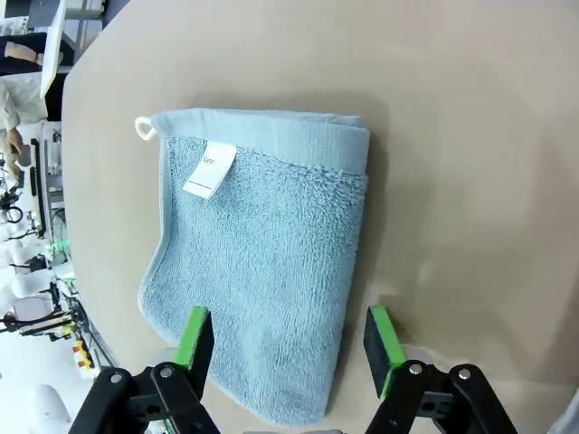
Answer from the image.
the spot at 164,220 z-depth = 9in.
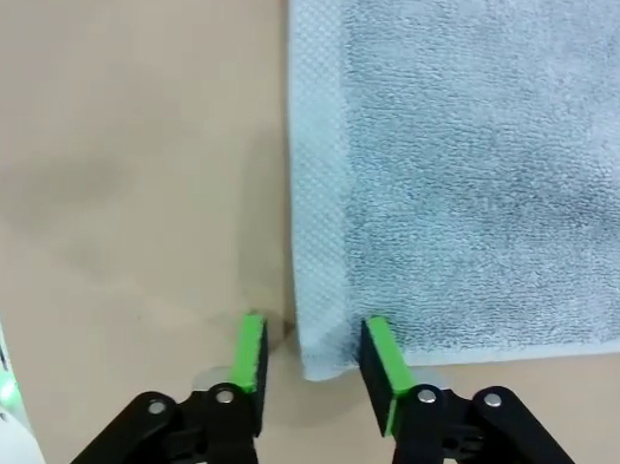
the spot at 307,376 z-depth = 6in.
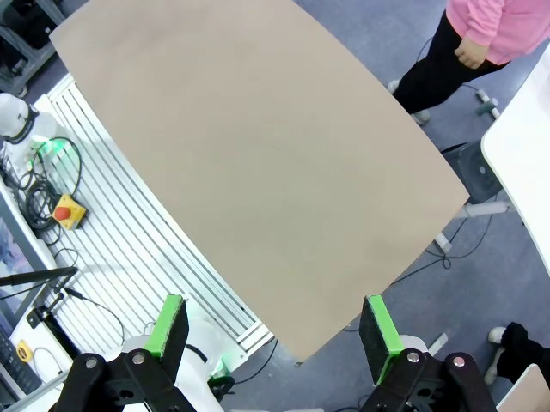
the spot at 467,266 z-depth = 63in.
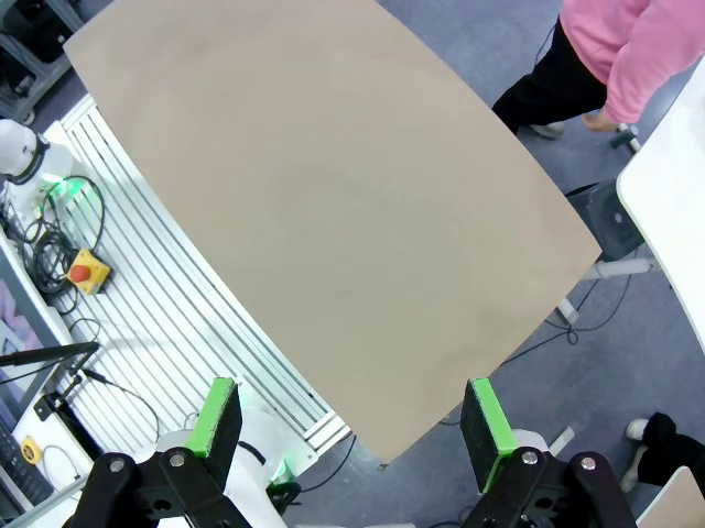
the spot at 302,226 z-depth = 27in.
